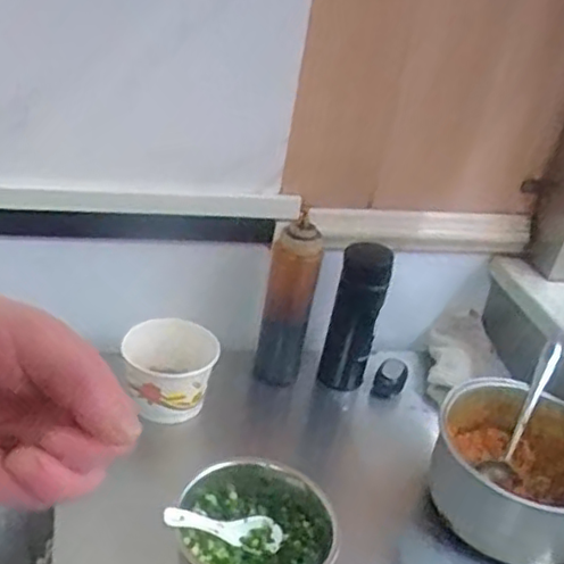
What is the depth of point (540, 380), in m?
0.88
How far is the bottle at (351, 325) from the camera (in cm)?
98.2
